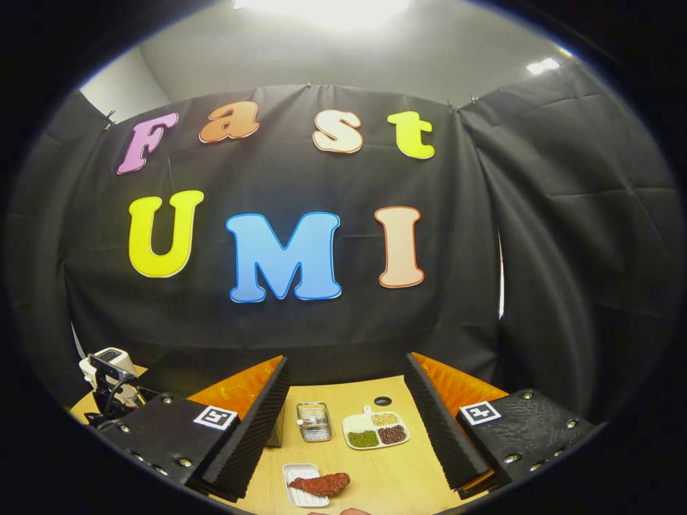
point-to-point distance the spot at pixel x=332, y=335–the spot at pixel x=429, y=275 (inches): 15.5
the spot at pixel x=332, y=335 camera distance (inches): 26.6
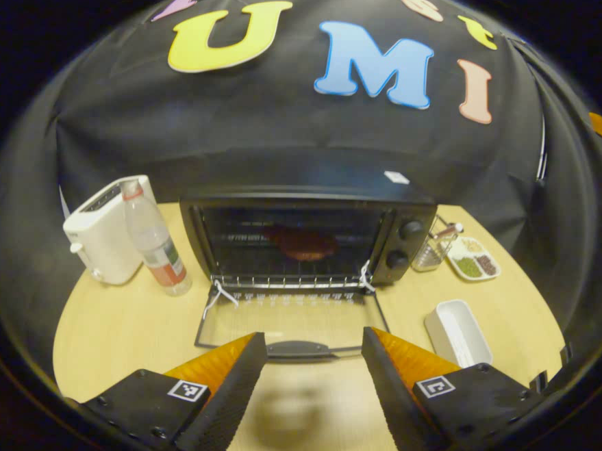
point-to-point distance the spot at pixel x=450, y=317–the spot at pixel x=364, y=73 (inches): 26.4
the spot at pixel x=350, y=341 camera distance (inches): 10.8
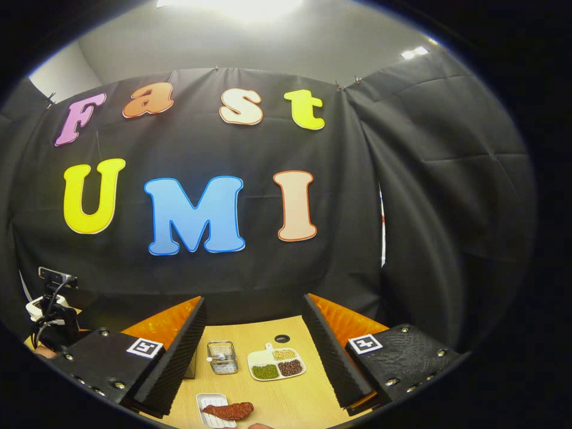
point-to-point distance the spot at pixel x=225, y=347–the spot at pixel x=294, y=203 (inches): 23.6
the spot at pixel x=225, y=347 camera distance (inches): 16.0
